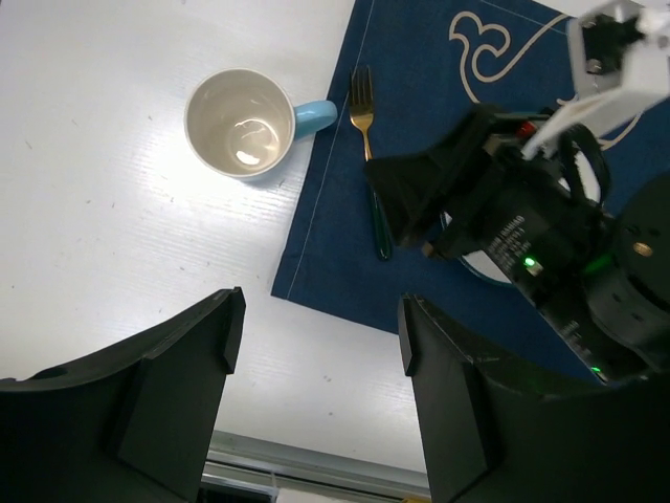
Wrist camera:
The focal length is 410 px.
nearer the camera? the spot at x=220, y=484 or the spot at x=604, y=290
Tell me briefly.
the spot at x=604, y=290
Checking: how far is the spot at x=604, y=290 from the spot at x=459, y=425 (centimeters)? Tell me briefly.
That's roughly 11.4 cm.
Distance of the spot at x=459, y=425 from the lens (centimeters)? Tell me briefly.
Somewhere near 8.4 cm.
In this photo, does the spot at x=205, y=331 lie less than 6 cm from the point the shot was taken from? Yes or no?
No
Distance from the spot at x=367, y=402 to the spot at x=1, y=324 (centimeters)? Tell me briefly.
Around 38.2 cm, point to point.
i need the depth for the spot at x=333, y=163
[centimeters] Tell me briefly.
That's 41.5 cm.
